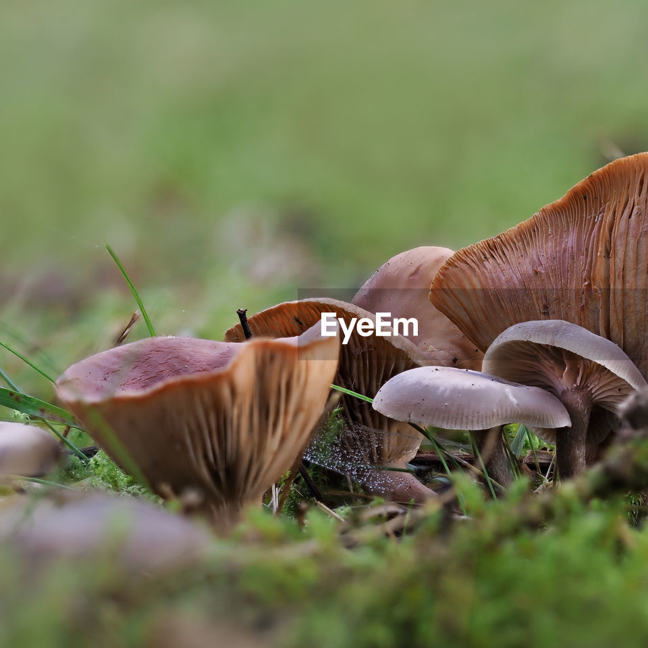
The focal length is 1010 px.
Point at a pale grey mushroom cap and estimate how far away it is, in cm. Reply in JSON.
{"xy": [466, 401], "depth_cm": 20.7}
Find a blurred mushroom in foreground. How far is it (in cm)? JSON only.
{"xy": [206, 414], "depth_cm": 18.4}
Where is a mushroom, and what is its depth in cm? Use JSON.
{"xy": [644, 264], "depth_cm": 22.0}
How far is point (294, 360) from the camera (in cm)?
18.8
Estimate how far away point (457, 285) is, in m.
0.24
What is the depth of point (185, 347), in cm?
21.7
